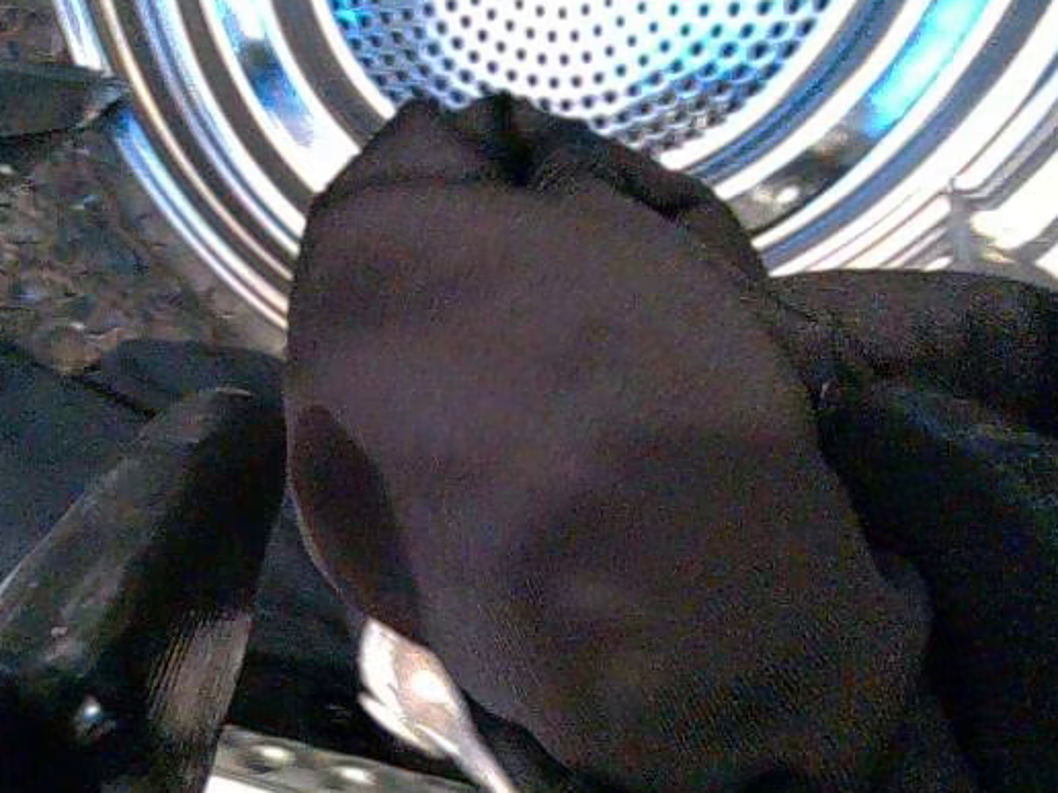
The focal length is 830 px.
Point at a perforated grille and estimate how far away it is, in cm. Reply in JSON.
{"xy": [642, 35], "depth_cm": 49.2}
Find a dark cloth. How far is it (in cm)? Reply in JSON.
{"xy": [579, 464], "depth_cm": 8.4}
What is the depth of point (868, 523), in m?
0.091
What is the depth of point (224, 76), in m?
0.526
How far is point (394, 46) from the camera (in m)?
0.534
